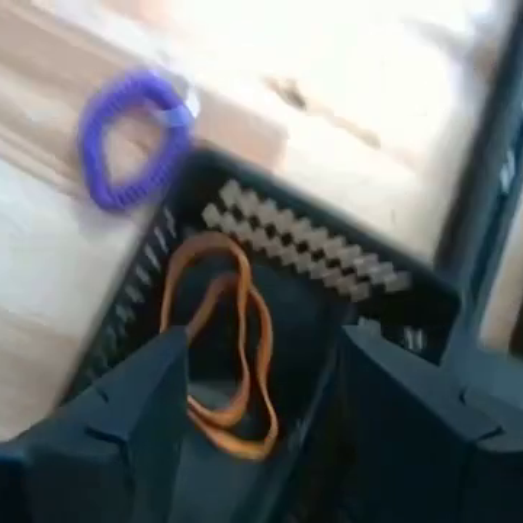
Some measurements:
In the wrist view, how should the gripper be shifted to sit in line with the purple coil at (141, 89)? Roughly is fine. Don't use digits. Answer: Left by two inches, up by two inches
Along the approach axis only, how far from the fingertips to the purple coil? Roughly is fine. Don't use digits. Answer: Four inches
